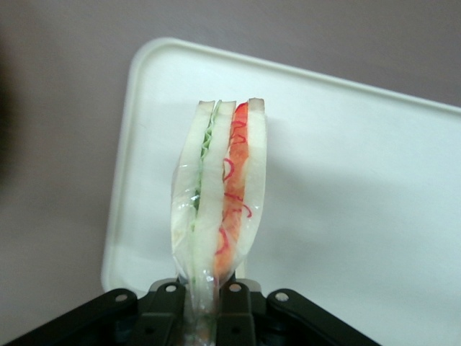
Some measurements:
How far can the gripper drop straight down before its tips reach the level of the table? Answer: approximately 10.9 cm
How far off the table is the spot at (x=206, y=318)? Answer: approximately 15.3 cm
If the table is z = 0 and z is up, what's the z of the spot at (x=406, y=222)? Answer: approximately 0.0 cm
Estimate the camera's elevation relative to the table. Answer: approximately 25.6 cm
